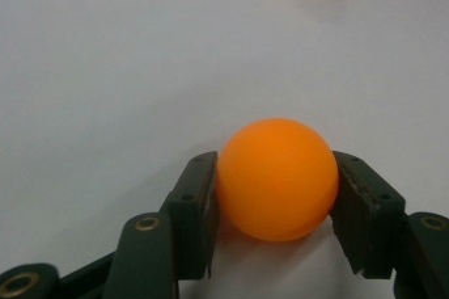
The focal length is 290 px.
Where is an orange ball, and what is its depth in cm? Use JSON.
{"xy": [278, 169], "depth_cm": 7.2}
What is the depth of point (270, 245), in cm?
10.6
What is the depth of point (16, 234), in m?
0.097
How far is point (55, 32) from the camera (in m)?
0.149
